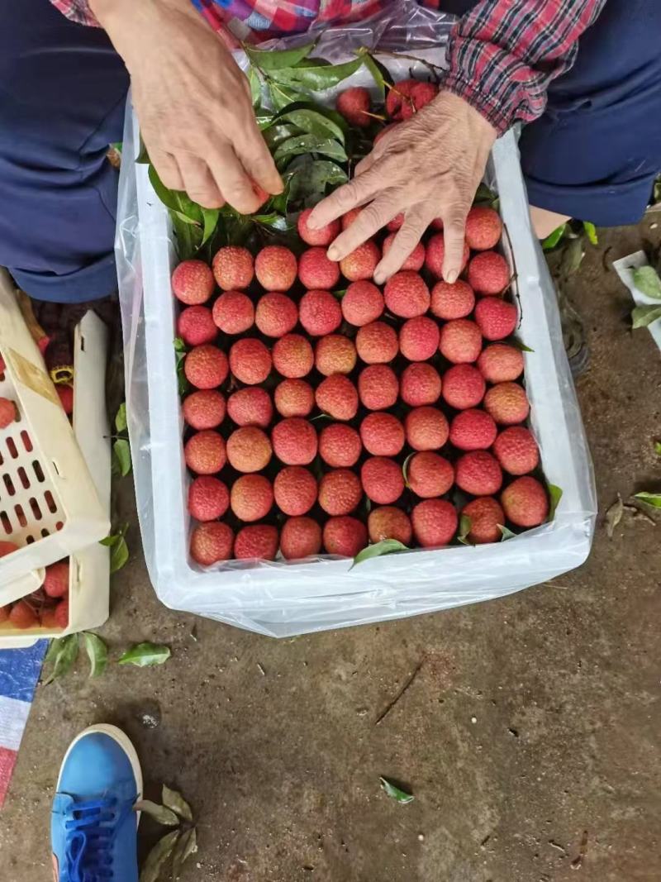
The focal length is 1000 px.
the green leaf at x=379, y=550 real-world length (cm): 4
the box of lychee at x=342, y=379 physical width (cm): 36
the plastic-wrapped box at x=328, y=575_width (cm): 36
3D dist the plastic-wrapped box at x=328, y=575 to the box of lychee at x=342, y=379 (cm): 16
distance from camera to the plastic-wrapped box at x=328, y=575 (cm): 76
